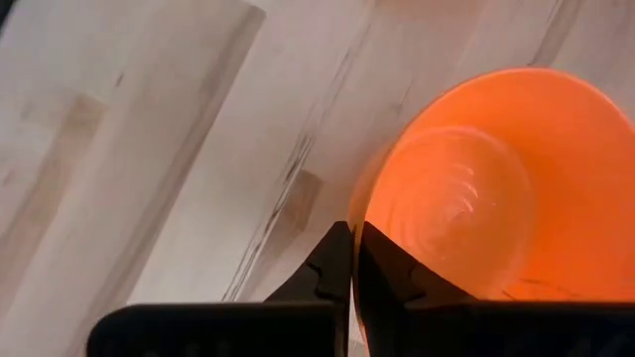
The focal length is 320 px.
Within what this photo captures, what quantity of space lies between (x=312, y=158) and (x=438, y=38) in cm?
8.4

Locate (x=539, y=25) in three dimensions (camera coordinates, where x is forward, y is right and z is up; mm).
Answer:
(158, 107, 76)

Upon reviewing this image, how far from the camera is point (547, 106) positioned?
121mm

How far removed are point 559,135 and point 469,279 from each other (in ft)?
0.238

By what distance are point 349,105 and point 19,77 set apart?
0.147 meters

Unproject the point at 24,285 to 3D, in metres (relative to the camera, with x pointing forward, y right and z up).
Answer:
(0.142, -0.133, -0.047)

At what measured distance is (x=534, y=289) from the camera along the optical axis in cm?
14.4

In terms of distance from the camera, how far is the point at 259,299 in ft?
0.493

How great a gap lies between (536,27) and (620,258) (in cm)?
11.2

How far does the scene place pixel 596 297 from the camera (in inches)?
5.01

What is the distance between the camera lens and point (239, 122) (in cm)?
14.7

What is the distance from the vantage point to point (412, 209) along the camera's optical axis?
143 mm

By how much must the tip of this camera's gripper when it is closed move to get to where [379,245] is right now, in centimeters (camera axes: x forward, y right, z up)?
(-2.5, 0.4, 0.1)

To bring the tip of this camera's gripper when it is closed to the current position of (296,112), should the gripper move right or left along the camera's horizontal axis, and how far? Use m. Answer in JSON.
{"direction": "left", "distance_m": 0.023}

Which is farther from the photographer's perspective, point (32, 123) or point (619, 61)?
point (619, 61)

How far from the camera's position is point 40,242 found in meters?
0.142

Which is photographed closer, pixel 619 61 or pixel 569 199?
pixel 569 199

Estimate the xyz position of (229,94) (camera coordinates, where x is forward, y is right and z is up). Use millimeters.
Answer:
(146, -42, 39)

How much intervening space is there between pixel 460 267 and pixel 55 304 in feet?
0.608

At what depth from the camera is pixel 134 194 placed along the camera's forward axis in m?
0.144

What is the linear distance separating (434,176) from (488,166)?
0.026 meters

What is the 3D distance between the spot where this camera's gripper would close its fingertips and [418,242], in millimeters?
50

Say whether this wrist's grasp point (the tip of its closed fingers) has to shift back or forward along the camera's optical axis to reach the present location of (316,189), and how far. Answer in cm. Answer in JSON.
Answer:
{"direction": "forward", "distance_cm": 4.2}

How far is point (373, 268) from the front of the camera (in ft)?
0.248
